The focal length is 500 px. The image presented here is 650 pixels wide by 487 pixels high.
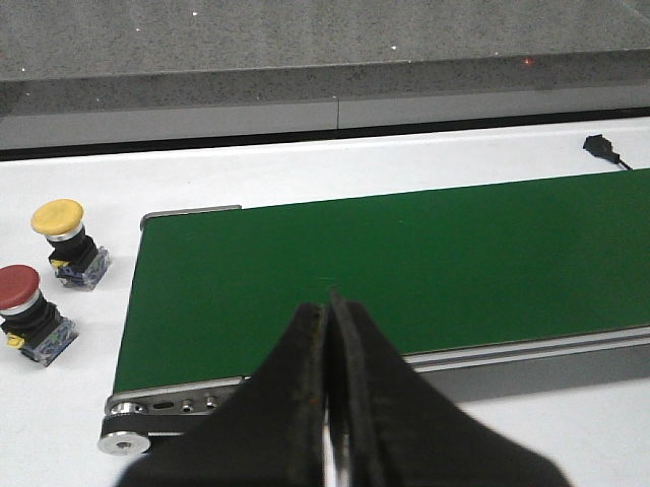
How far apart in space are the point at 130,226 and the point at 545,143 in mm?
467

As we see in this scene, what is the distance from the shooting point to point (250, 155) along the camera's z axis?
1.878 feet

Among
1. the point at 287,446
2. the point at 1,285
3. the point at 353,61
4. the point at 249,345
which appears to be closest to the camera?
the point at 287,446

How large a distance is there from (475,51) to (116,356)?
46.3 centimetres

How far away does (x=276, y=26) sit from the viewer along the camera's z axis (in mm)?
593

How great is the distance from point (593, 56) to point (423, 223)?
0.326m

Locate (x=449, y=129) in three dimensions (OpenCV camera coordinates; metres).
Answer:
(0.153, -0.113, 0.617)

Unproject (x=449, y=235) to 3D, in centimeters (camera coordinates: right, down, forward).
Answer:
(9.5, 1.1, 38.3)

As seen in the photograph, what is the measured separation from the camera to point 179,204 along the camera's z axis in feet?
1.685

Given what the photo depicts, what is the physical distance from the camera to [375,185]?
1.752 feet

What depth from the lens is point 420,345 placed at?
314mm

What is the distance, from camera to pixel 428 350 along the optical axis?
1.022ft

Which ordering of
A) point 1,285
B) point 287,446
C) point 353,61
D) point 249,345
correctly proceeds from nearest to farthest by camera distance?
point 287,446
point 249,345
point 1,285
point 353,61

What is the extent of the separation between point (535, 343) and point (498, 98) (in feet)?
1.164

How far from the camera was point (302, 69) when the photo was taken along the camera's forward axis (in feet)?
1.731

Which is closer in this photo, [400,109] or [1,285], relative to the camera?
[1,285]

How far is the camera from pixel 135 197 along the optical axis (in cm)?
52.2

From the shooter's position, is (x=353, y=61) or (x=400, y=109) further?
(x=400, y=109)

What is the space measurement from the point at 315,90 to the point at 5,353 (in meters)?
0.378

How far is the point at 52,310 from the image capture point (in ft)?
1.223

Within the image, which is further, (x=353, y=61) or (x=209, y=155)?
(x=209, y=155)

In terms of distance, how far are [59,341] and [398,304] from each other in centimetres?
25.9

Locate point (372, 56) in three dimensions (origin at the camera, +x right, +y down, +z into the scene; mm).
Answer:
(50, -178, 539)
